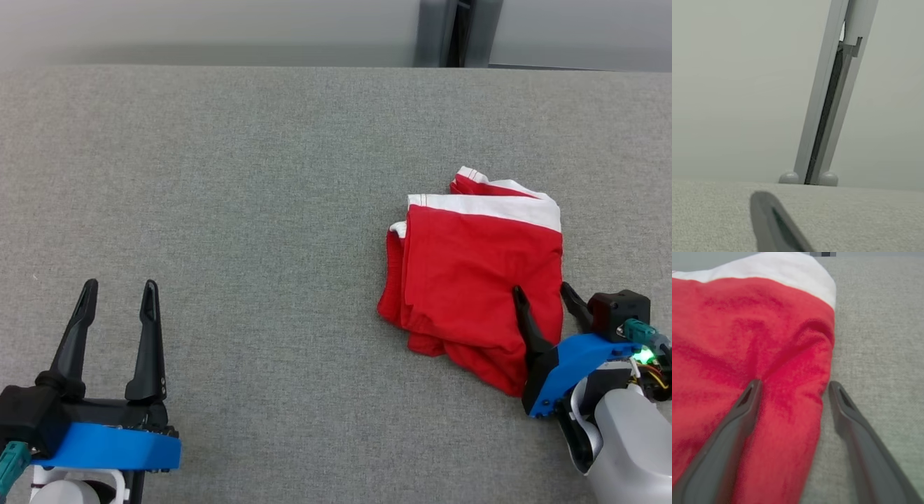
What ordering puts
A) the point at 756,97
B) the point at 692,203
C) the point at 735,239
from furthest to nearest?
the point at 756,97 → the point at 692,203 → the point at 735,239

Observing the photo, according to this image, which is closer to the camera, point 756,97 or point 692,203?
point 692,203

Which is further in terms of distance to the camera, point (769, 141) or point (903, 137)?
point (903, 137)

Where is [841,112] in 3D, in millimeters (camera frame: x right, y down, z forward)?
(78, -24, 791)

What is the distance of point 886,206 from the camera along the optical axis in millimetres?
446

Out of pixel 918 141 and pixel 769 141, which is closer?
pixel 769 141

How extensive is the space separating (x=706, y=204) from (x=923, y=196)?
0.880 feet

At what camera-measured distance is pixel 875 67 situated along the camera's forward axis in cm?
77.3

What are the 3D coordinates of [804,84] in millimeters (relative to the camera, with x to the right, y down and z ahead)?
(8, -75, 739)

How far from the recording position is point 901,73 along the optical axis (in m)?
0.790

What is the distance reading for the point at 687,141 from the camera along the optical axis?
0.715 meters

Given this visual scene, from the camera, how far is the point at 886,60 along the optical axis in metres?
0.774

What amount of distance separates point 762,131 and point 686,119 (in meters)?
0.148

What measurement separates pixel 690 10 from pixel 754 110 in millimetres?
209

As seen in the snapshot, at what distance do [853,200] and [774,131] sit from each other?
334mm

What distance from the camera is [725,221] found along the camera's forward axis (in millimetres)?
346

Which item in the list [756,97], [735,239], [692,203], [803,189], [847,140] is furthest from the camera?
[847,140]

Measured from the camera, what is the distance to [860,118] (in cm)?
80.5

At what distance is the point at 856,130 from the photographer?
2.664 ft

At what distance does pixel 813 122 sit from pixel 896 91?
16.0cm

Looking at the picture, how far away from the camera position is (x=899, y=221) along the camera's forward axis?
41.4 centimetres

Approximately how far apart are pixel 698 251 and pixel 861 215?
185 millimetres

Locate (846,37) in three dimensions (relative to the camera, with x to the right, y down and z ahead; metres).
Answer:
(0.079, -0.153, 0.745)
